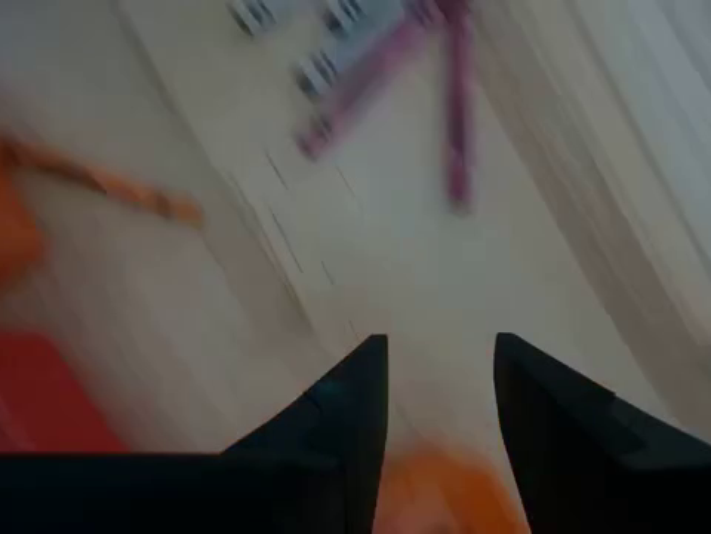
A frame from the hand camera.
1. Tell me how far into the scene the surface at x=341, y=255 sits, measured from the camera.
199 mm
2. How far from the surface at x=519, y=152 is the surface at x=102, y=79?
172 mm
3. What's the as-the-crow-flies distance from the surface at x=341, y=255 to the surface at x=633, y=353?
132 mm
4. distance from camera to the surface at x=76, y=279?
202 mm
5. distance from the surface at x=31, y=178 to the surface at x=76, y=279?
43 mm
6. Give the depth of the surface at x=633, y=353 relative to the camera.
197 mm
